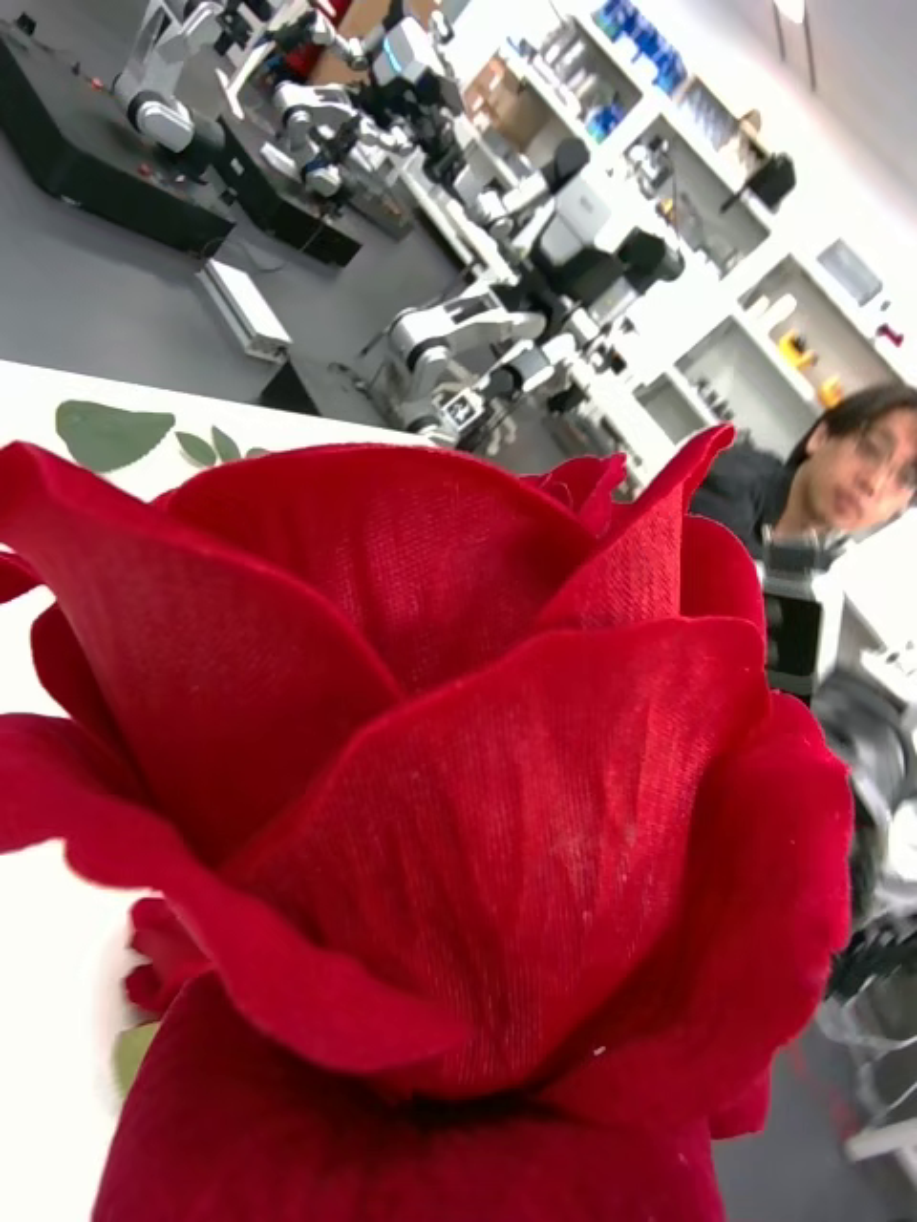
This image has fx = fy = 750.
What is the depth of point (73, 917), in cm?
36.6
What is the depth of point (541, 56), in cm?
576.5
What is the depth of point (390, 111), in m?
3.455
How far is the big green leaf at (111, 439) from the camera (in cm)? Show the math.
Physical size ≈ 7.9 cm
Opposite edges: (57, 432), (156, 446)
Size in pixels = √((156 - 57)² + (446 - 432)²) = 100 px
Distance = focal length · physical size / size in pixels = 750 · 7.9 / 100 = 59.2 cm
